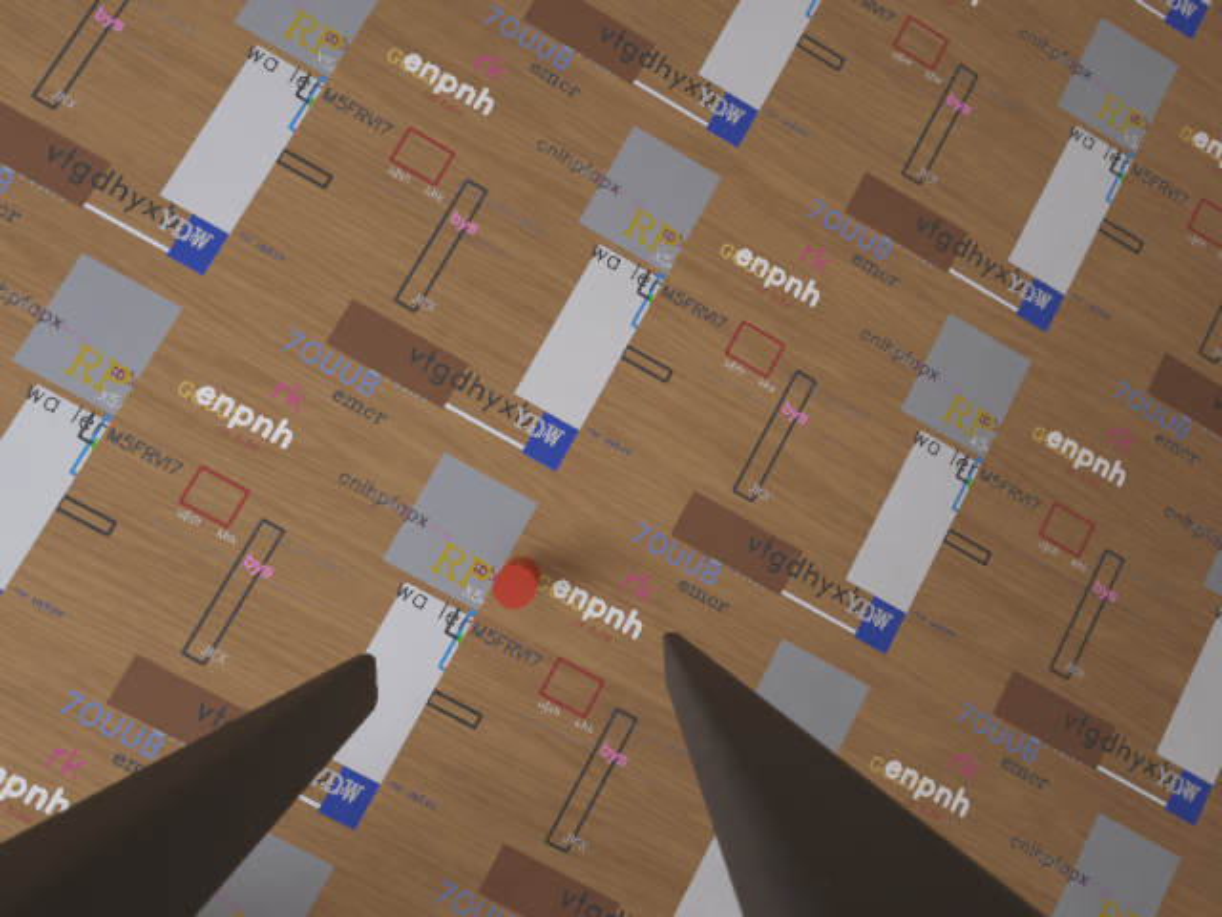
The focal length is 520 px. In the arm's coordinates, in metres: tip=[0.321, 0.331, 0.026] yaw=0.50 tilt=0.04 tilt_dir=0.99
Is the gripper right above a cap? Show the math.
Cap: at (516, 583)
Going straight down, the gripper lands at: (546, 576)
Offset right in the image ≈ -0.012 m
Offset up in the image ≈ 0.003 m
Image right, in the arm's axes = (cos(yaw), sin(yaw)) = (cos(0.50), sin(0.50)) = (0.878, 0.479)
Image up, in the arm's axes = (-sin(yaw), cos(yaw)) = (-0.479, 0.878)
Move = offset right * image right + offset up * image up = -0.012 * (0.878, 0.479) + 0.003 * (-0.479, 0.878) = (-0.012, -0.003) m
Goal = tip + move = (0.321, 0.331) + (-0.012, -0.003) = (0.309, 0.328) m
Distance to move = sqrt((-0.012)^2 + (-0.003)^2) = 0.012 m
Lined up (within 0.02 m)? 0.012 < 0.02, so yes
